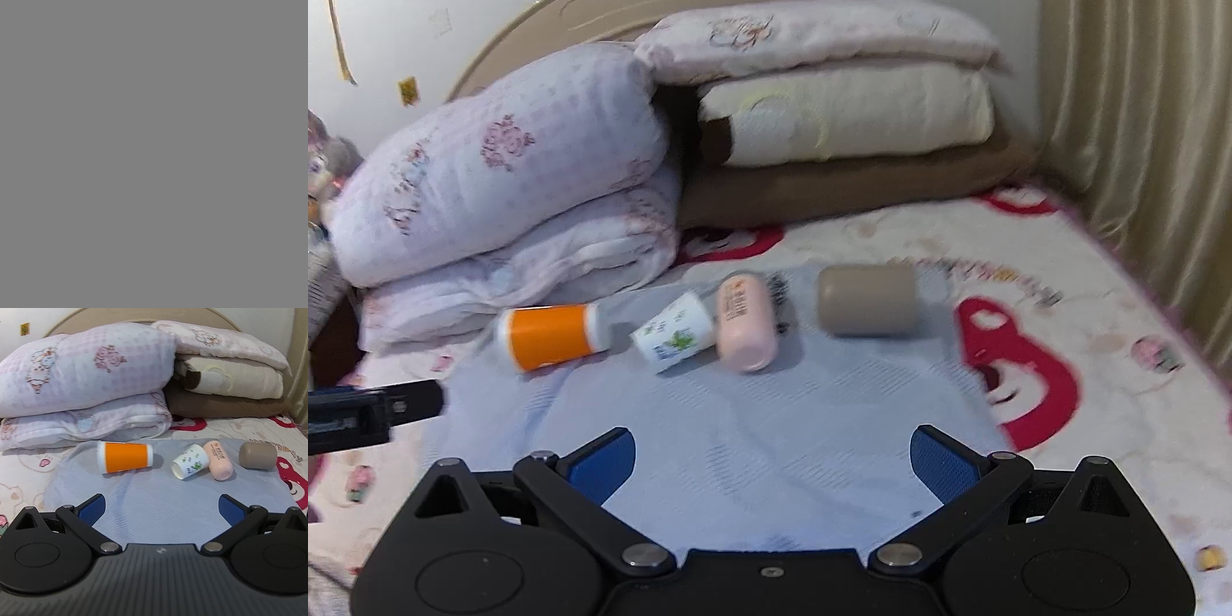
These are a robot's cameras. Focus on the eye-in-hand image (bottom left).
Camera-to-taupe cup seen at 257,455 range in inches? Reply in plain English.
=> The depth of the taupe cup seen at 257,455 is 17.3 in.
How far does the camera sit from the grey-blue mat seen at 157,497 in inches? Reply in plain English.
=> In camera coordinates, the grey-blue mat seen at 157,497 has a depth of 16.3 in.
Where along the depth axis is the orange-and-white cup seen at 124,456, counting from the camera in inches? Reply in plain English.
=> Relative to the camera, the orange-and-white cup seen at 124,456 sits at a depth of 17.0 in.
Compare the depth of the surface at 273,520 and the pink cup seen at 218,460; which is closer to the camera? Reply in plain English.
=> Comparing the surface at 273,520 with the pink cup seen at 218,460, the nearer to the camera is the surface at 273,520.
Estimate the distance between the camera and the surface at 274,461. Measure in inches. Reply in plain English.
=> The distance from the camera to the surface at 274,461 is 17.0 in.
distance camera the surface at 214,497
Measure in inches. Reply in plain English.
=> Judging by eye, the surface at 214,497 is 16.2 in from the camera.
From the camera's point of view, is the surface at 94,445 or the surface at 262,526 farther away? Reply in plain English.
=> Between the surface at 262,526 and the surface at 94,445, the more distant from the lens is the surface at 94,445.
